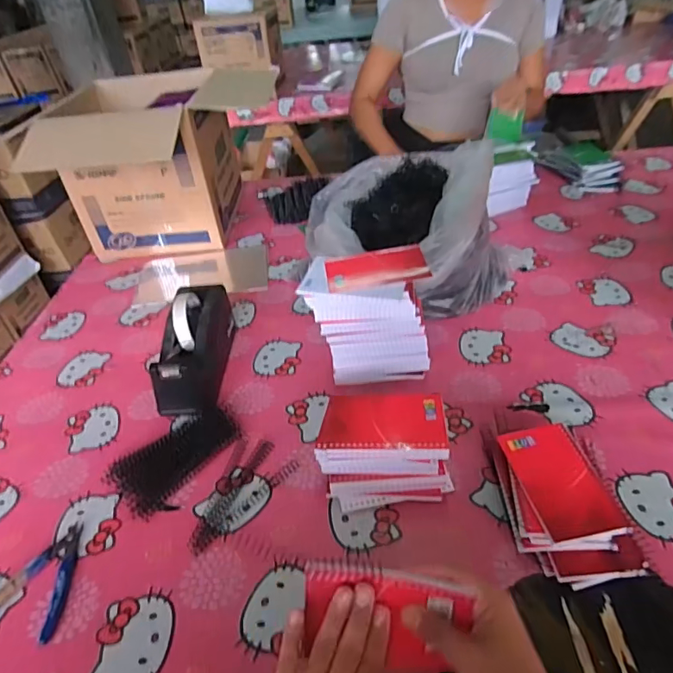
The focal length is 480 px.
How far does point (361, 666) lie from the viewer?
36.4 centimetres

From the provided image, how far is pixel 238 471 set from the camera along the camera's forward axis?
0.604 m

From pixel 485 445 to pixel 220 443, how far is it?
33.7 centimetres

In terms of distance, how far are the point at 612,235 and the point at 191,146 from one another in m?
0.838

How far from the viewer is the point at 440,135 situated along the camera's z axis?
4.282ft

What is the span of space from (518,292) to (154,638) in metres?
0.724

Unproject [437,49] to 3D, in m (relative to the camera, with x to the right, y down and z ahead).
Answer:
(0.257, -0.727, 1.228)

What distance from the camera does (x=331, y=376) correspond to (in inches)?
28.51

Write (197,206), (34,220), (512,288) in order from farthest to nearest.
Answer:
1. (34,220)
2. (197,206)
3. (512,288)

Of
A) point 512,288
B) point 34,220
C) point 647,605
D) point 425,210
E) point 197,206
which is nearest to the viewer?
point 647,605

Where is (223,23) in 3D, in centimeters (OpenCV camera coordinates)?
(-46.8, -130.1, 201.6)

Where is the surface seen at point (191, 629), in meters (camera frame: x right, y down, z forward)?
(-0.141, 0.284, 0.470)

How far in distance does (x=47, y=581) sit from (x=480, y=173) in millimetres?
802

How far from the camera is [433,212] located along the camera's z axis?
73.6cm

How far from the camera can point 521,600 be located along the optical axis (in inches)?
18.36

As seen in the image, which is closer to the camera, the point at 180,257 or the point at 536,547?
the point at 536,547

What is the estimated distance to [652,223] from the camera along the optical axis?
1.006 m

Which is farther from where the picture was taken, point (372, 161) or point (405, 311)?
point (372, 161)

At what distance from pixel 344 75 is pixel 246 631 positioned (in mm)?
2381

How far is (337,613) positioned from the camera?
372 mm

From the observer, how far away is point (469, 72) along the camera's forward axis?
3.934 ft

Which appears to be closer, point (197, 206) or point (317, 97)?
point (197, 206)

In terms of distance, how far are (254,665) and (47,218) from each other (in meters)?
2.481
